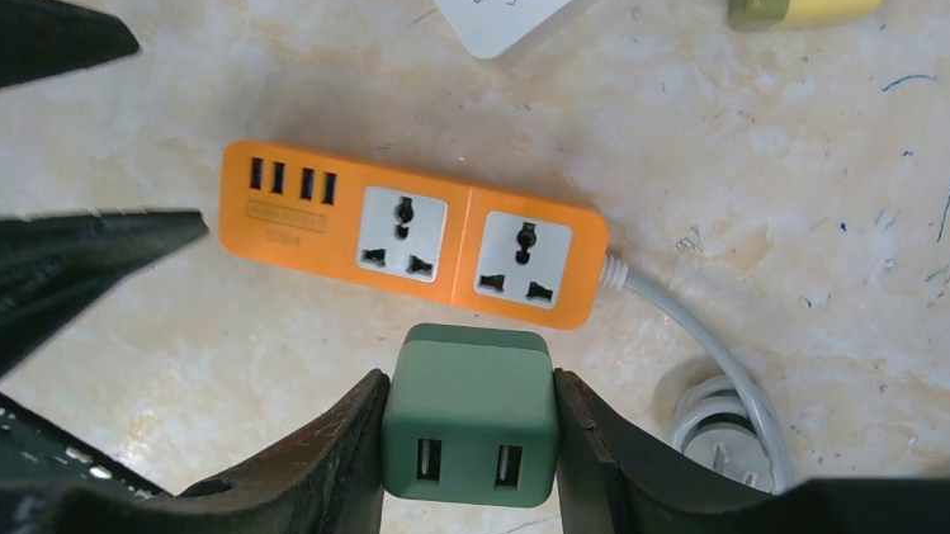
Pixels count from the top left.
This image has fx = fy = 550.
If the camera's far clipping plane were pulled steadily inward, which of the orange power strip or the green plug would get clipped first? -> the orange power strip
Compared with the orange power strip, does the green plug need the focus ring turned more toward infinity? -> no
If the items were numbered upward starting from the bottom of the picture, which of the green plug or the orange power strip gets the larger number? -> the orange power strip
